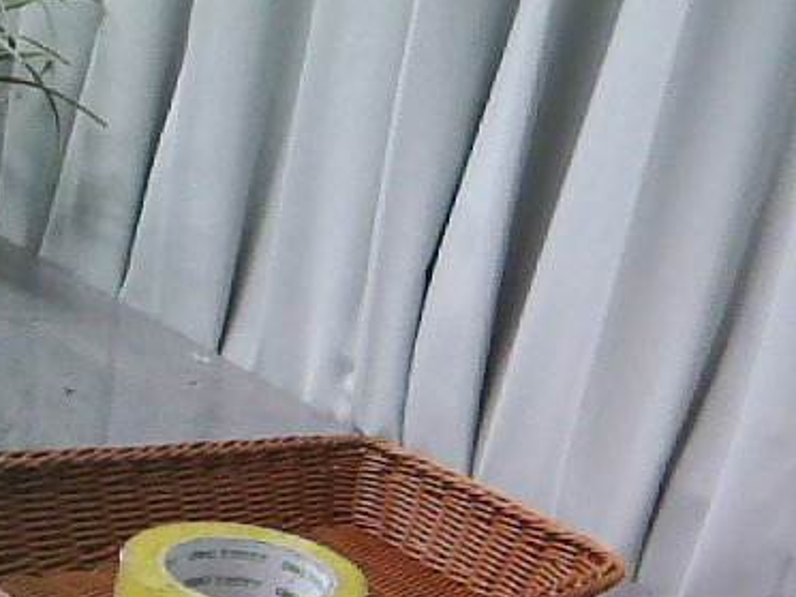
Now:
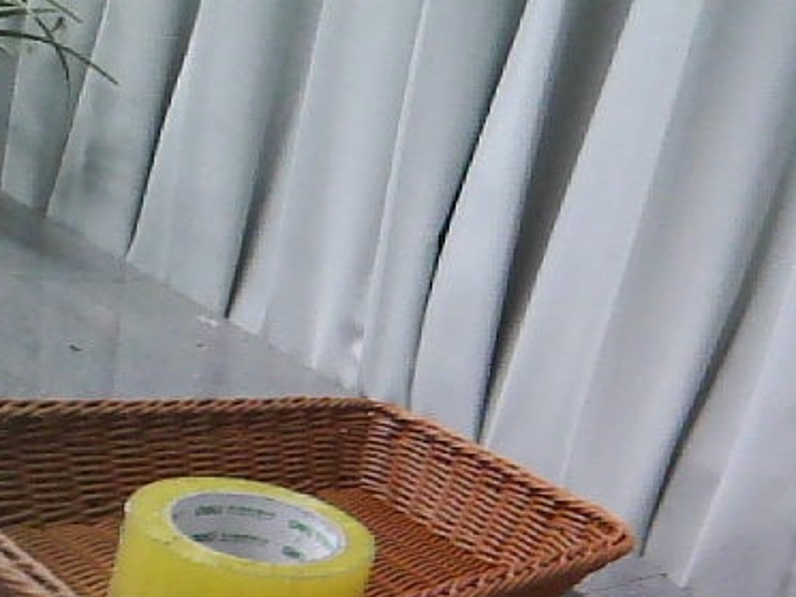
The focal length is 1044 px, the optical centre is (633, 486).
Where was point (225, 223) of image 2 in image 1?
[216, 260]
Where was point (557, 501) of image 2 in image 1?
[547, 533]
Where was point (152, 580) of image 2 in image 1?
out of view
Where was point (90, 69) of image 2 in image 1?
[79, 111]
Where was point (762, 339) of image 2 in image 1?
[747, 365]
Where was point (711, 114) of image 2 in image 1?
[691, 147]
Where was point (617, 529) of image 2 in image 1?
[607, 559]
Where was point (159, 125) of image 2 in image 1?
[149, 165]
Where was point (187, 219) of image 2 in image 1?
[178, 257]
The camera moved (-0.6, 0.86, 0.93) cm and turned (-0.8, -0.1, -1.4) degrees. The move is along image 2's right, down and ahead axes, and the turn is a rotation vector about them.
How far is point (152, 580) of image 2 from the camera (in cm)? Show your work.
In image 1: out of view, so can't triangulate
Depth by eye ≈ 44.1 cm
